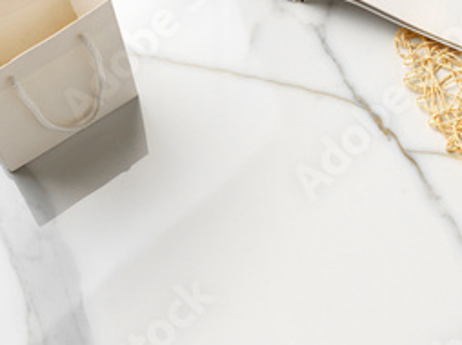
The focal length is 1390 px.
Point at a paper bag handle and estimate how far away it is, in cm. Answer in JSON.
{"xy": [95, 97], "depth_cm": 119.2}
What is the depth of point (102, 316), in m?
1.185
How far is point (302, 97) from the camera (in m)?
1.241
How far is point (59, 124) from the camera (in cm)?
119.5
